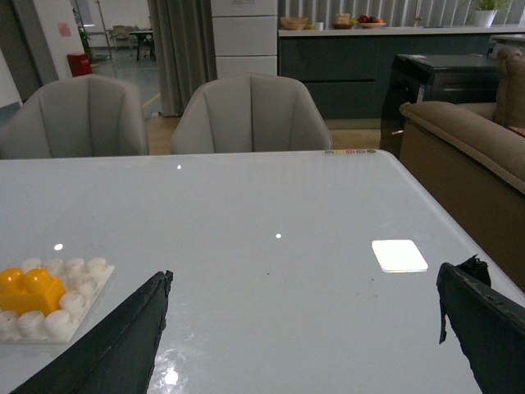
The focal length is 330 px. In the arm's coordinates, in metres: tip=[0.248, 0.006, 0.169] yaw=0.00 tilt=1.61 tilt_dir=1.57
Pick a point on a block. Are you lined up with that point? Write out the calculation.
Block: at (29, 290)
Going straight down, the gripper lands: below the image
Error right in the image ≈ -0.291 m
Error up in the image ≈ 0.210 m
Image right, in the arm's axes = (cos(yaw), sin(yaw)) = (cos(0.00), sin(0.00)) = (1.000, 0.000)
Image up, in the arm's axes = (-sin(yaw), cos(yaw)) = (0.000, 1.000)
Move = error right * image right + error up * image up = -0.291 * (1.000, 0.000) + 0.210 * (0.000, 1.000) = (-0.291, 0.210) m
Target = tip + move = (0.248, 0.006) + (-0.291, 0.210) = (-0.043, 0.216) m
Length of the move = sqrt((-0.291)^2 + 0.210^2) = 0.359 m
Lined up (within 0.02 m)? 0.359 >= 0.02, so no
